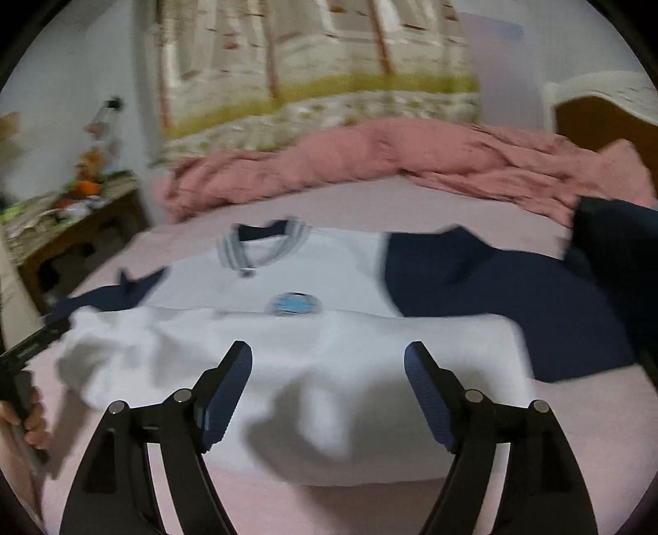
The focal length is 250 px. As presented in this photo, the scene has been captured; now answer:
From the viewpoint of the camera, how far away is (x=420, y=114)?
82.5 centimetres

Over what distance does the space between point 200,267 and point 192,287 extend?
6.6 cm

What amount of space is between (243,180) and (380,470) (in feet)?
2.864

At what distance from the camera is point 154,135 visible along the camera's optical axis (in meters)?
1.086

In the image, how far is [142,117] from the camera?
0.965 m

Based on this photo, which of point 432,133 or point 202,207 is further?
point 202,207

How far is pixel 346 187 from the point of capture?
74.1 centimetres

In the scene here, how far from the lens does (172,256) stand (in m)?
0.532

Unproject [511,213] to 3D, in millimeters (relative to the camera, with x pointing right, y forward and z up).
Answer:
(373, 406, 131)

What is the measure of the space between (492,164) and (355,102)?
1.922ft

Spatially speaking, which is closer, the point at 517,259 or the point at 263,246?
the point at 517,259

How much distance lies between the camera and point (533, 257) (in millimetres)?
272

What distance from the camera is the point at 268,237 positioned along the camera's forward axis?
0.477m

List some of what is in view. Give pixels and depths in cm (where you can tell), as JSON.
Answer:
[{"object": "pale pink sheet", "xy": [576, 432]}, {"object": "striped collar", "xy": [296, 240], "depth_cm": 43.3}, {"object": "rumpled salmon-pink checked quilt", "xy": [370, 161], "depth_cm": 74.3}, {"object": "round blue chest badge", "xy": [295, 303], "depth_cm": 30.6}, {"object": "yellow-green band", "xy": [322, 86]}]

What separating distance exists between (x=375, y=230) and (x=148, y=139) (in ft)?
4.947

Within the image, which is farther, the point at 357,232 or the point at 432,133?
the point at 432,133

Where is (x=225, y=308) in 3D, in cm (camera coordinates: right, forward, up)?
(-13.7, 31.7, -4.2)

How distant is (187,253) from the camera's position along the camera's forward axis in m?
0.525
